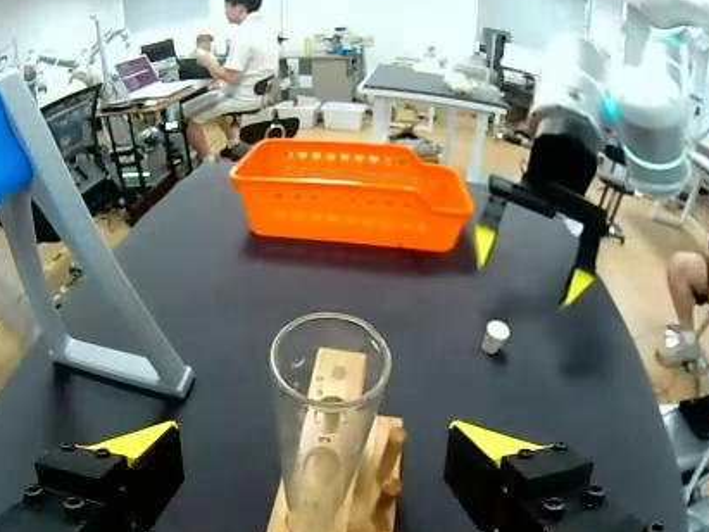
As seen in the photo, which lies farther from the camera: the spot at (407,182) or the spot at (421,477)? spot at (407,182)
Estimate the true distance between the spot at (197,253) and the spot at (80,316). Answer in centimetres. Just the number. 16.8
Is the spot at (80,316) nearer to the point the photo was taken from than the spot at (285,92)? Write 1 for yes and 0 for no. 1
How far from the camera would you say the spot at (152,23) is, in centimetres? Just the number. 417.9
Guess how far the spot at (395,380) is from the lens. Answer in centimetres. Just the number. 30.2
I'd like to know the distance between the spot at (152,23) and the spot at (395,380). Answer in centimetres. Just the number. 635.9
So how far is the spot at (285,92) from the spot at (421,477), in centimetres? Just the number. 405.9
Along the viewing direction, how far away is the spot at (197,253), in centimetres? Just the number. 43.0
